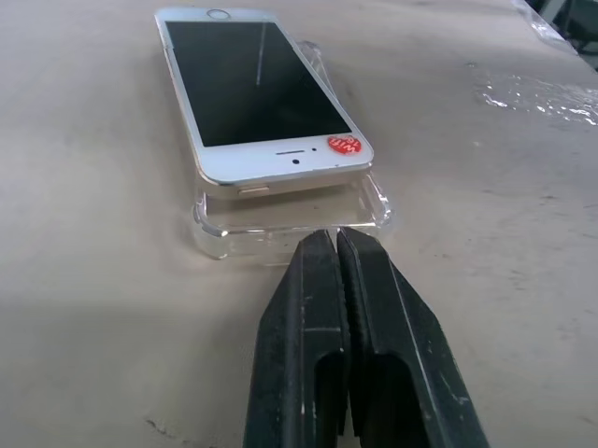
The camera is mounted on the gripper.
Operator: What's the range from the camera to the point at [78, 430], in inches? Digits only.
Robot: 2.8
Operator: Tell me the distance from the viewpoint to the point at [119, 352]. Give it in inches. Digits only.
Robot: 3.2
Operator: Is the point at [527, 21] further away from the camera than the point at [504, 156]?
Robot: yes
Operator: Check whether the point at [506, 359] lies at a greater depth than the point at [562, 132].
Robot: no
